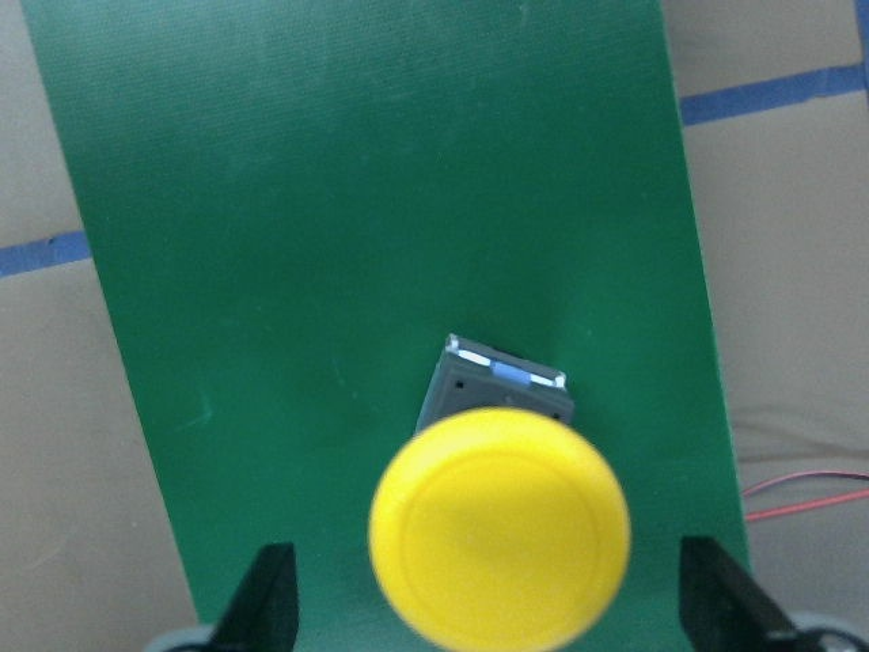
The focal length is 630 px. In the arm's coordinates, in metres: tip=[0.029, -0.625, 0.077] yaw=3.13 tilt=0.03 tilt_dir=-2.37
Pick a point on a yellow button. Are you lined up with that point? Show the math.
Yellow button: at (498, 529)
Going straight down, the gripper lands at: (483, 553)
Error right in the image ≈ 0.001 m
Error up in the image ≈ 0.019 m
Image right, in the arm's axes = (cos(yaw), sin(yaw)) = (cos(3.13), sin(3.13)) = (-1.000, 0.012)
Image up, in the arm's axes = (-sin(yaw), cos(yaw)) = (-0.012, -1.000)
Move = error right · image right + error up · image up = 0.001 · (-1.000, 0.012) + 0.019 · (-0.012, -1.000) = (-0.001, -0.019) m
New position = tip + move = (0.029, -0.625) + (-0.001, -0.019) = (0.028, -0.644) m
Length of the move = √((-0.001)² + (-0.019)²) = 0.019 m
Lined up (within 0.02 m)? 0.019 < 0.02, so yes
